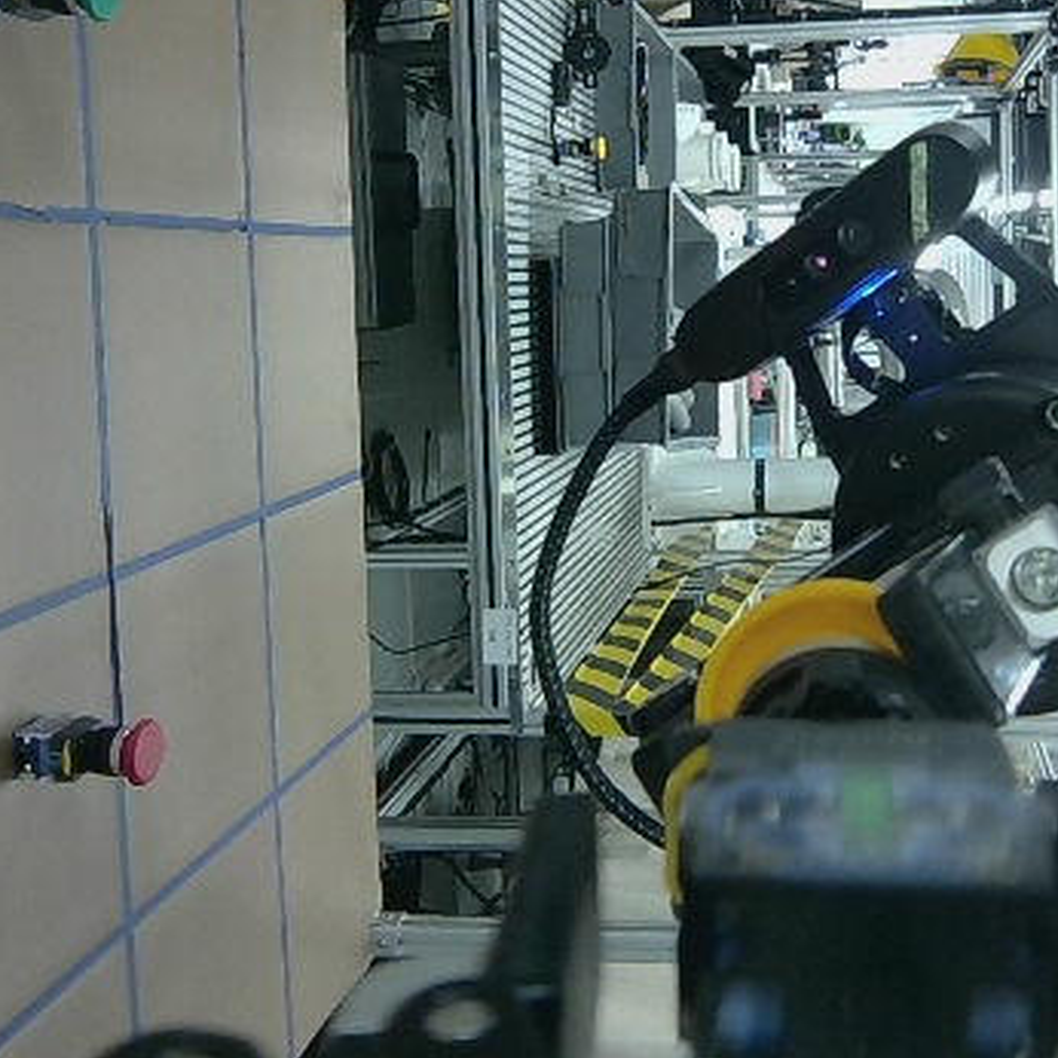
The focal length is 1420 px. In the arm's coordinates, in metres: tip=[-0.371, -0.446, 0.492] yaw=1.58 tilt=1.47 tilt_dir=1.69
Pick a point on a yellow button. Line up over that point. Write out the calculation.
Yellow button: pixel (784, 674)
Where the gripper would land: left of the picture
Gap right in the picture ≈ 0.068 m
Gap up in the picture ≈ 0.006 m
Picture right, in the arm's axes = (cos(yaw), sin(yaw)) = (cos(1.58), sin(1.58)) = (-0.009, 1.000)
Picture up, in the arm's axes = (-sin(yaw), cos(yaw)) = (-1.000, -0.009)
Move = gap right × picture right + gap up × picture up = 0.068 × (-0.009, 1.000) + 0.006 × (-1.000, -0.009) = (-0.007, 0.068) m
Target = tip + move = (-0.371, -0.446) + (-0.007, 0.068) = (-0.378, -0.378) m
Length of the move = √((-0.007)² + 0.068²) = 0.068 m
Lined up to begin with (within 0.02 m)? 0.068 ≥ 0.02, so no
